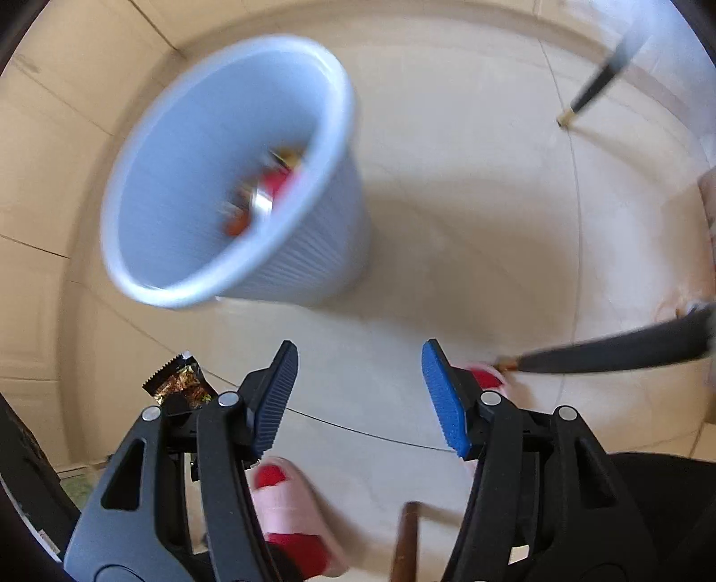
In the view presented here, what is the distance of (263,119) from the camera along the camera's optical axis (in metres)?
0.27

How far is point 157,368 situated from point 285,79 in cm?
54.2

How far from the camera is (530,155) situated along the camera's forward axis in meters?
0.36

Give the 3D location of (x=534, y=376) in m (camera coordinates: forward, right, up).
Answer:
(0.304, 0.238, -0.135)

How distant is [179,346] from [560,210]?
2.255ft

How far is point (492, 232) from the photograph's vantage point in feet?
1.17

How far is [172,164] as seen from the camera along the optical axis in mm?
235

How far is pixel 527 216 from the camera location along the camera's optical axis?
34.9 centimetres

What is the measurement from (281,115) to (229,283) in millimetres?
231

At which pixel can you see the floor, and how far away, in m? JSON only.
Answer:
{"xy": [470, 223], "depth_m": 0.363}

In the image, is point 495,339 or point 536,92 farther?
point 536,92

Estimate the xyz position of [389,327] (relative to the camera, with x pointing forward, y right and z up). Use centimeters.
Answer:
(36.0, 4.1, -6.6)

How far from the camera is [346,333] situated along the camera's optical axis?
0.37 m

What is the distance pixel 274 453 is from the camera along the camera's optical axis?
356mm

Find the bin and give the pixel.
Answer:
[313, 250]

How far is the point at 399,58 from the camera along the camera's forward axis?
44.3cm

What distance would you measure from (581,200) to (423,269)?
30.4cm

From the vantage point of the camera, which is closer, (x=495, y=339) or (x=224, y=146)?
(x=224, y=146)
